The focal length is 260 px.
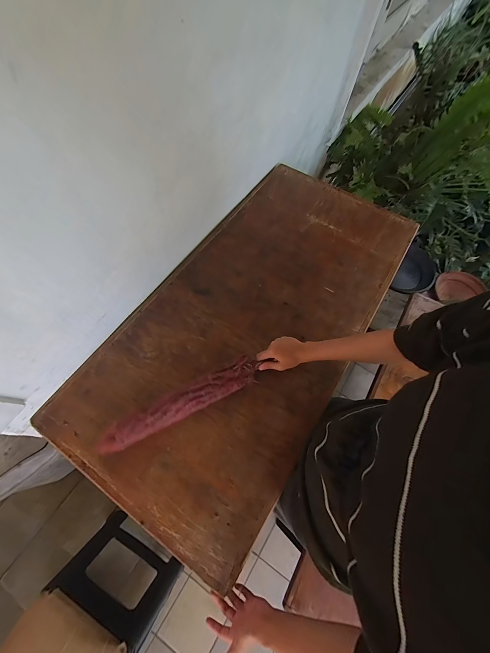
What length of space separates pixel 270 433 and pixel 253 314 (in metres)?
0.309

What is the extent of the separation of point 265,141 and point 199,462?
1.432m

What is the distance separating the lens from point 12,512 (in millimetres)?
1126

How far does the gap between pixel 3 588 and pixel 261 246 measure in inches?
64.03

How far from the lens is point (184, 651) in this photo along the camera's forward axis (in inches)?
39.24

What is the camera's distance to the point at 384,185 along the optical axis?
5.015 feet

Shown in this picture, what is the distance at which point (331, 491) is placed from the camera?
1.236ft

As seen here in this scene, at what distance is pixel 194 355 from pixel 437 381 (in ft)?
1.727

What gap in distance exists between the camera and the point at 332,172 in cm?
171.3

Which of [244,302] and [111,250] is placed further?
[244,302]

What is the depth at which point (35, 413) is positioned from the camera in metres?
0.610

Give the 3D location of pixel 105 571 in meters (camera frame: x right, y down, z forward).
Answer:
(-0.479, 0.840, 0.903)

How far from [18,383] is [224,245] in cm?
61.2

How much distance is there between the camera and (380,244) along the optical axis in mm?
844

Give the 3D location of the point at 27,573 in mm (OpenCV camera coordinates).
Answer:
(-869, 987, 1051)

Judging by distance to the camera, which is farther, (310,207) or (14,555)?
(14,555)

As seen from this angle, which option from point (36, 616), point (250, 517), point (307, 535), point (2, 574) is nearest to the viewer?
point (307, 535)

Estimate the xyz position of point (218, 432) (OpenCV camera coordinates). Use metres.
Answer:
(-0.060, 0.243, 0.604)

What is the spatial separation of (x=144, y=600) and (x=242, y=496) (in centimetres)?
76.7

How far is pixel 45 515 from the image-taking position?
3.719 feet

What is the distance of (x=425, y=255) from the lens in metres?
1.397

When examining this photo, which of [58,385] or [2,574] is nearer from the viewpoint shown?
[58,385]

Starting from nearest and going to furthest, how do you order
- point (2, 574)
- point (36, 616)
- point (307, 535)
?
point (307, 535)
point (36, 616)
point (2, 574)
